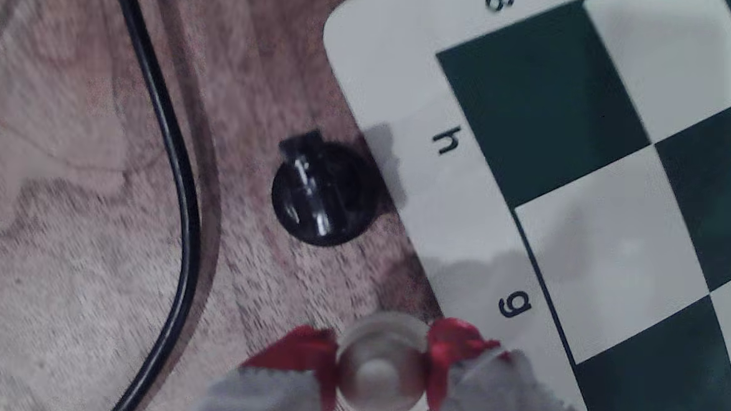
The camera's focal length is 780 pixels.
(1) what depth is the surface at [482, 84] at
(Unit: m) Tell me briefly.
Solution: The depth at the surface at [482, 84] is 0.161 m.
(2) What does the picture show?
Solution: It shows a gripper holding a pale round piece beside a chessboard, with a black piece and a black cable on a wooden surface.
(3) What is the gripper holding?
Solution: It is holding a pale, round-topped piece that looks like a chess piece.
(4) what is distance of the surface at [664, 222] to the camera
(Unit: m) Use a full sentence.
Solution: The range from the camera to the surface at [664, 222] is 0.160 m.
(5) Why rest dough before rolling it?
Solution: Resting relaxes the gluten, so the dough rolls out more easily without springing back.
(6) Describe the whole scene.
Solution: A gripper with red fingertips holds a pale, round-topped piece near the edge of a green and white chessboard. A black piece with a round base stands on the wooden surface beside the board. A black cable curves along the left side.
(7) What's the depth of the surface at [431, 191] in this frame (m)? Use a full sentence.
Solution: In this image, the depth of the surface at [431, 191] is roughly 0.160 m.
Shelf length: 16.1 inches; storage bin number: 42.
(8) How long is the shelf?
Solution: The shelf is 16.1 inches long.
